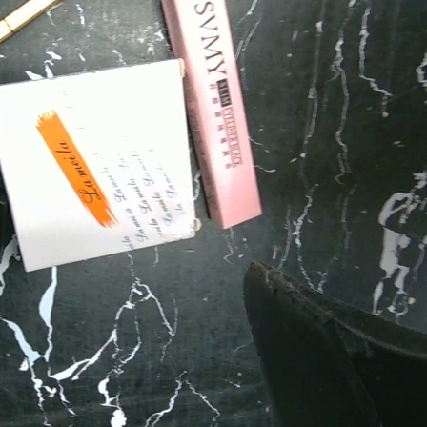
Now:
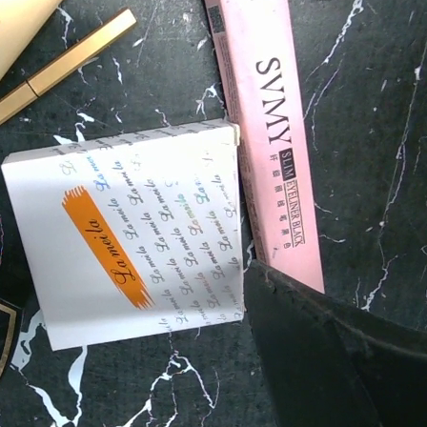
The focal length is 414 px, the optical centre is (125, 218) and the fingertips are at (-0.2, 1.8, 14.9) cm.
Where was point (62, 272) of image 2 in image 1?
[35, 191]
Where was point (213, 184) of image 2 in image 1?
[165, 108]
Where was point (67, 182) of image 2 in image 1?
[40, 106]
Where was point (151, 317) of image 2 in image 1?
[114, 236]
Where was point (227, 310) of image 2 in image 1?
[181, 227]
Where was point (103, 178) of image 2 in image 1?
[72, 103]
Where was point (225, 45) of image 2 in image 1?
out of view
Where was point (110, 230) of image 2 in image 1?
[78, 152]
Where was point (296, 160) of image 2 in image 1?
[231, 90]
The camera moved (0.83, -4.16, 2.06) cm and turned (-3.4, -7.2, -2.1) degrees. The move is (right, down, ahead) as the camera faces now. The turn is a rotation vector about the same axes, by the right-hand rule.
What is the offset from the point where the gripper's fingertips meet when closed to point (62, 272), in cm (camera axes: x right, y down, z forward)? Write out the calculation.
Match in image 1: (35, 191)
Lens distortion: small
Without the rotation = (35, 191) rotated by (3.4, 7.2, 2.1) degrees = (89, 165)
Disparity in y = 165 - 272 = -107 px
Pixels from centre = 165 - 218 = -53 px
Depth = (focal length * move down - pixels from centre * move ahead) / disparity = (414 * (-4.16) - (-53) * 2.06) / (-107) = (-1722.24 - (-109.18)) / (-107) = -1613.06 / (-107) = 15.1 cm
Right of the camera = (x - centre x) * depth / focal length = (62 - 125) * 15.1 / 414 = -2.3 cm
Down from the camera = (y - centre y) * depth / focal length = (272 - 218) * 15.1 / 414 = 2.0 cm
Offset = (right, down, depth) - fingertips = (-2.3, 2.0, 15.1) - (-0.2, 1.8, 14.9) = (-2.1, 0.2, 0.2) cm
Is that point where the fingertips would close? maybe
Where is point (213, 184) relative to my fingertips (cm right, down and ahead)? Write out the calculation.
Match in image 1: (165, 108)
Lens distortion: small
Without the rotation = (165, 108) rotated by (3.4, 7.2, 2.1) degrees = (224, 81)
Disparity in y = 81 - 184 = -103 px
Pixels from centre = 81 - 218 = -137 px
Depth = (focal length * move down - pixels from centre * move ahead) / disparity = (414 * (-4.16) - (-137) * 2.06) / (-103) = (-1722.24 - (-282.22)) / (-103) = -1440.02 / (-103) = 14.0 cm
Right of the camera = (x - centre x) * depth / focal length = (213 - 125) * 14.0 / 414 = 3.0 cm
Down from the camera = (y - centre y) * depth / focal length = (184 - 218) * 14.0 / 414 = -1.1 cm
Offset = (right, down, depth) - fingertips = (3.0, -1.1, 14.0) - (-0.2, 1.8, 14.9) = (3.2, -2.9, -0.9) cm
Is that point where the fingertips would close? no
